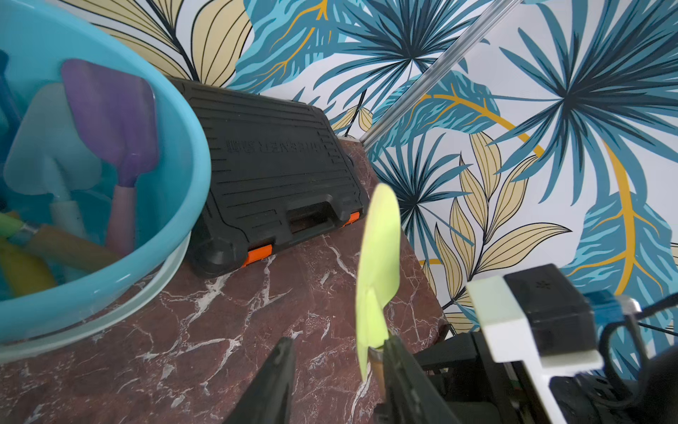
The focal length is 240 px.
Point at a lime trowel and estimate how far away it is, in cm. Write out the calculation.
Location: (378, 283)
Edge pixels: (371, 347), (388, 185)
Size in pixels = √((388 − 371)² + (347 − 185)²) = 163 px
Actual size ≈ 9.3 cm
Depth = focal length × actual size ÷ size in pixels = 240 × 9.3 ÷ 163 = 13.7 cm
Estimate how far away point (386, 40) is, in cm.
53.1
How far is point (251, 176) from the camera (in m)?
0.355
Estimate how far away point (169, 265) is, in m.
0.208
